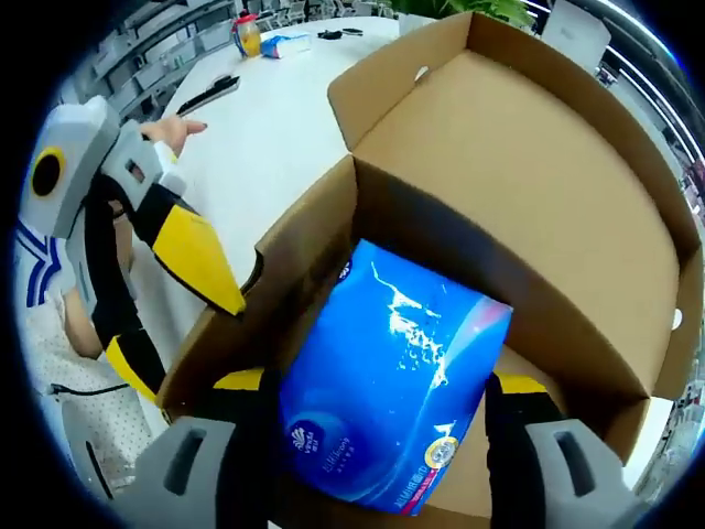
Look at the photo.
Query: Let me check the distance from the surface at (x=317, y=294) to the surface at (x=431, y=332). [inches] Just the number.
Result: 3.5
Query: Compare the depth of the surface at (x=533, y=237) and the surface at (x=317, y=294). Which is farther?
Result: surface at (x=317, y=294)
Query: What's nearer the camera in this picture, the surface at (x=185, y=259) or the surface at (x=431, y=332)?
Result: surface at (x=185, y=259)
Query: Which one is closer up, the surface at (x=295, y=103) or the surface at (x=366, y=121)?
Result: surface at (x=366, y=121)
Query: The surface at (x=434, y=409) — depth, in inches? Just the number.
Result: 3.5
